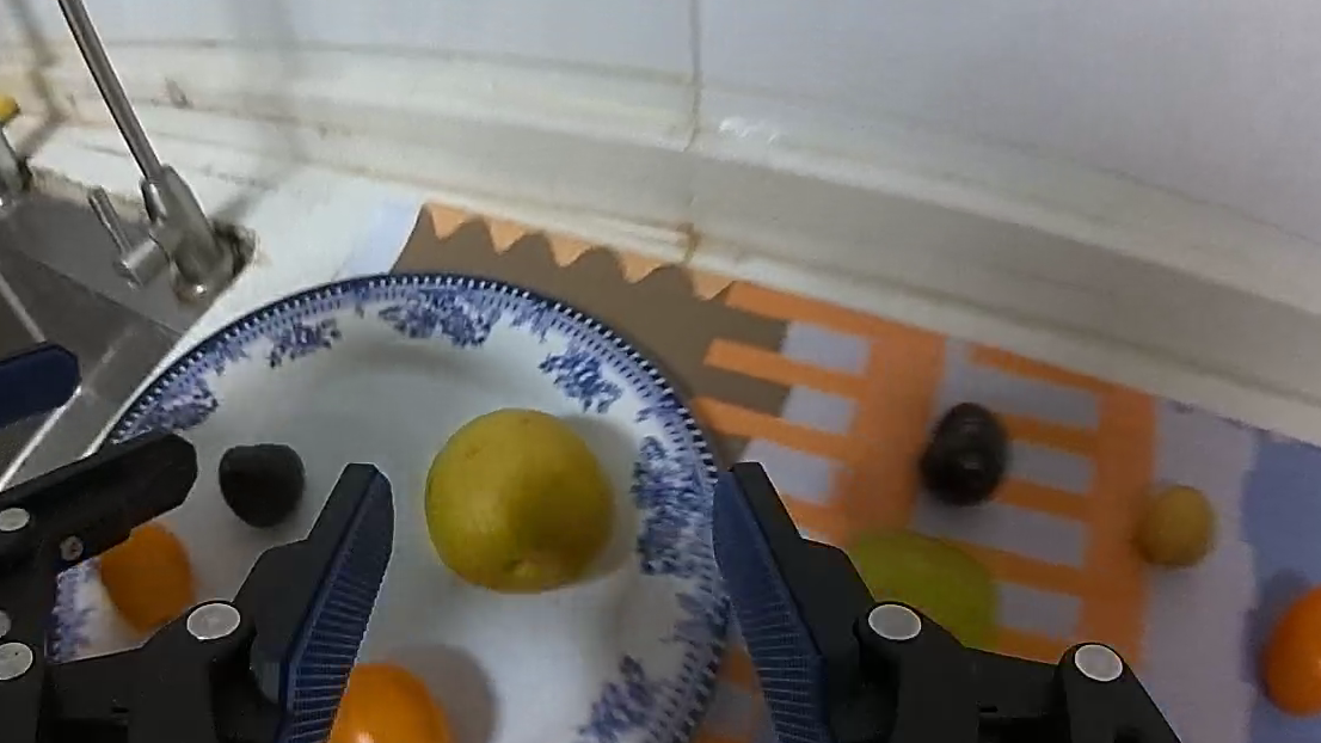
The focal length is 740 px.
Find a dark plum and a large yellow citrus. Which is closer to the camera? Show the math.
Dark plum: at (264, 484), depth ~ 20.5 cm
Large yellow citrus: at (518, 496), depth ~ 16.6 cm
Comparison: 16.6 < 20.5
Closer: large yellow citrus
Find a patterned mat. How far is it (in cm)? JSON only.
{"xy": [1076, 417], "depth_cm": 19.6}
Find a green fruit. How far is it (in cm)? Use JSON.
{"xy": [923, 581], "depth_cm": 13.5}
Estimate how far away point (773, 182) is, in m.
0.25
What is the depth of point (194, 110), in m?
0.39
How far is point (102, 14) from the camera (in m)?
0.39
